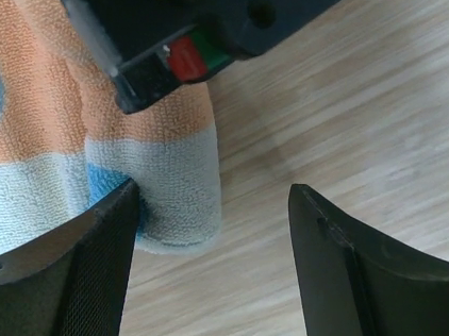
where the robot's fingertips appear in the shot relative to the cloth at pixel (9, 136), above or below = Below.
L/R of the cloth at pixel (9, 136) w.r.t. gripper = Left.
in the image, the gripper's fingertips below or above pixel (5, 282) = Above.
